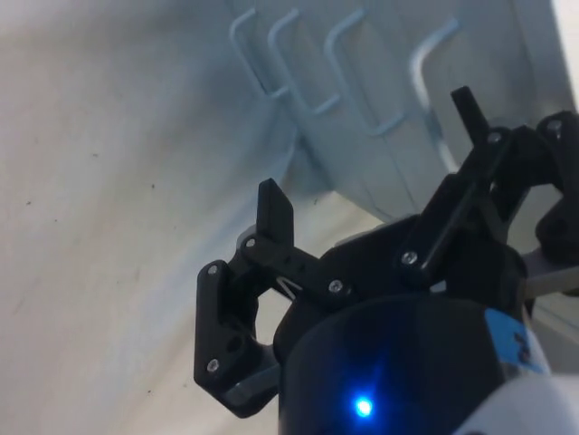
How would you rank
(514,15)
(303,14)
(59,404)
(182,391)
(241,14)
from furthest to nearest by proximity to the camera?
(182,391)
(59,404)
(241,14)
(303,14)
(514,15)

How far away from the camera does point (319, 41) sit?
0.349 metres

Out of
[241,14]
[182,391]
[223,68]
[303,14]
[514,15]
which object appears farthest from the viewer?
[182,391]

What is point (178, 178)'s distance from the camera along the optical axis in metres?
0.497

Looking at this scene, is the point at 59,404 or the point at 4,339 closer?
the point at 4,339

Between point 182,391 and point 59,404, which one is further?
point 182,391

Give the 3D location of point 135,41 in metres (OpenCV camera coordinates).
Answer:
(-0.125, -0.148, 0.443)

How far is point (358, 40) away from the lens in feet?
0.995

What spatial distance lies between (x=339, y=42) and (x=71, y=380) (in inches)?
15.90

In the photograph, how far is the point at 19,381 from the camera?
0.501 metres

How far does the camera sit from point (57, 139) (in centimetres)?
44.4

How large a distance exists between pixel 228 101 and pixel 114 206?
136 millimetres

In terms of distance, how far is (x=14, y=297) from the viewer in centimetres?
47.4

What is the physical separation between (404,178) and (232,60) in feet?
0.645

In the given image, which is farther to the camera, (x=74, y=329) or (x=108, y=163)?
(x=74, y=329)

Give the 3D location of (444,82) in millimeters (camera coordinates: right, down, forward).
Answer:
(71, -67, 255)

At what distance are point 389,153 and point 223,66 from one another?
0.609 feet

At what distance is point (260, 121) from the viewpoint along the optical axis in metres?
0.511

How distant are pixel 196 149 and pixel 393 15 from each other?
270mm

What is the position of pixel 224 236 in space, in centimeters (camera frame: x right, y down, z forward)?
(-6.5, 0.9, 53.6)

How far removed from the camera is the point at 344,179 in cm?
51.2

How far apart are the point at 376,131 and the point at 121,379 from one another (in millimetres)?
357

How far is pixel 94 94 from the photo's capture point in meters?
0.444
